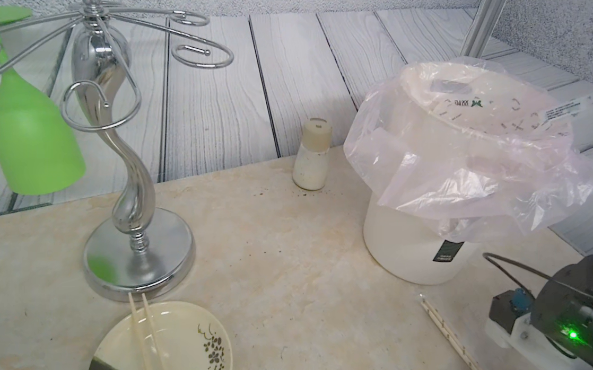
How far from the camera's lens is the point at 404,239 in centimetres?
48.1

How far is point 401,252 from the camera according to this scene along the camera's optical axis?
0.497 m

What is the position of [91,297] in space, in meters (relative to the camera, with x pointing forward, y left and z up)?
(0.434, 0.260, -0.134)

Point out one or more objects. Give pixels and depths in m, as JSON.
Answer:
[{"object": "sleeve", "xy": [464, 351], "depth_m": 0.454}, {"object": "small bottle", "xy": [312, 153], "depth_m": 0.606}]

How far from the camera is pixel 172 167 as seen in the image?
62.2 cm

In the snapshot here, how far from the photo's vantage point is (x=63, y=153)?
1.262 feet

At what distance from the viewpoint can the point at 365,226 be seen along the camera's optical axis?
0.571 meters

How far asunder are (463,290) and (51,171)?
0.557 metres

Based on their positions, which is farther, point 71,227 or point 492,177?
point 71,227

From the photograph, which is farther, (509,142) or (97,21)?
(509,142)

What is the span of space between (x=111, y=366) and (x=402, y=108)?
0.418m

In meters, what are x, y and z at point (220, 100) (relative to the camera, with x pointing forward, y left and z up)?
(0.599, 0.130, 0.133)

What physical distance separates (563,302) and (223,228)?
1.364 ft

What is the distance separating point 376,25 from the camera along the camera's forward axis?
0.664m

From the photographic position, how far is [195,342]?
0.411 meters

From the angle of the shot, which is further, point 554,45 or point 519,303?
point 554,45

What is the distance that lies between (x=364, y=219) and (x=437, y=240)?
162mm

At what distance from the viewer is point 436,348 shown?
45.5cm
